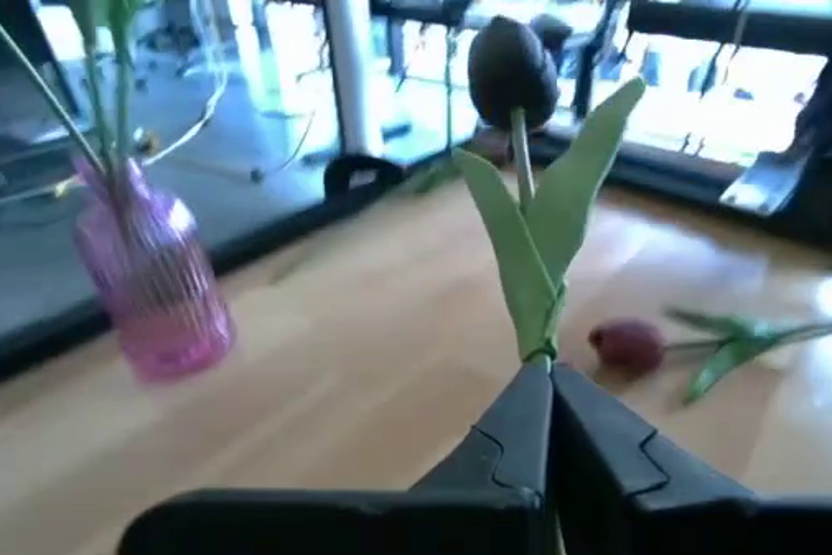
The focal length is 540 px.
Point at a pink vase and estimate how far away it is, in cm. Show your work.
Pixel: (154, 284)
Edge pixels: (117, 185), (189, 374)
Span in the image = sqrt((189 - 117)**2 + (374 - 185)**2) = 202 px
Physical span ~ 11.6 cm
Depth = focal length * physical span / span in the image = 540 * 11.6 / 202 = 31.0 cm
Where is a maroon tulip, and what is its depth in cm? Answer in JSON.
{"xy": [626, 343], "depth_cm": 33.3}
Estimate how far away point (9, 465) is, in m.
0.268
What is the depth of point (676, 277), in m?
0.439
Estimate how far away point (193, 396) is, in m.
0.313
